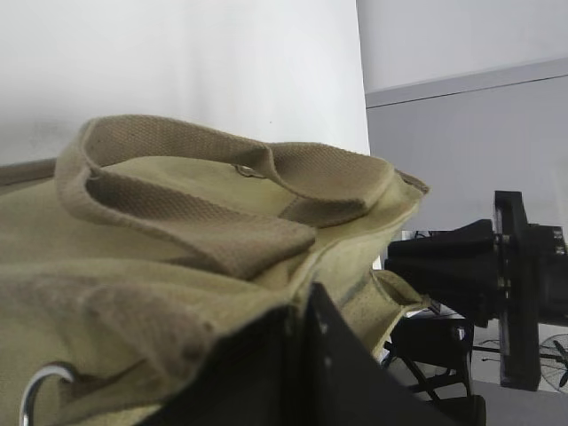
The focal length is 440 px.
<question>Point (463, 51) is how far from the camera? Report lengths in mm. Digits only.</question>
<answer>731</answer>
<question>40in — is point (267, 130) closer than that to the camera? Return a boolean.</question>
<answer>true</answer>
